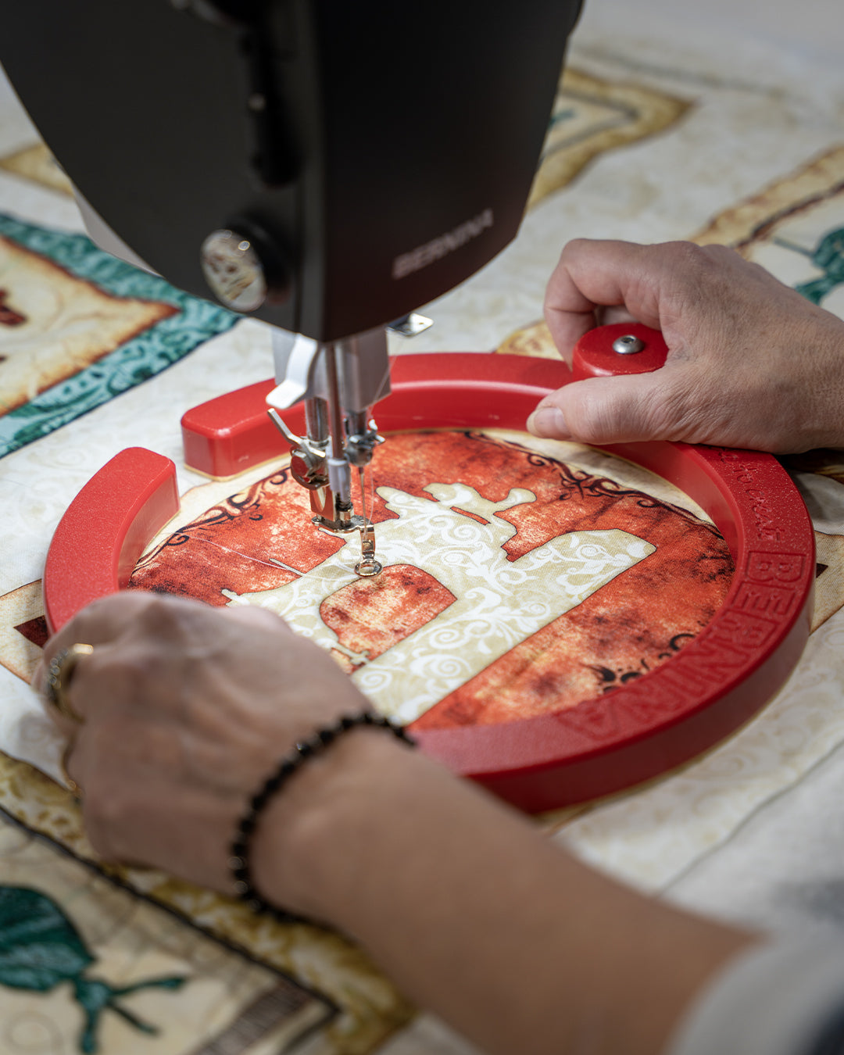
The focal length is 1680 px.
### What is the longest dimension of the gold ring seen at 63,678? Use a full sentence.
At its longest, the gold ring seen at 63,678 measures roughly 1.9cm.

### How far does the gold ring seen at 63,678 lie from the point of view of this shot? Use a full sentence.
The camera sees the gold ring seen at 63,678 at a depth of 45.6cm.

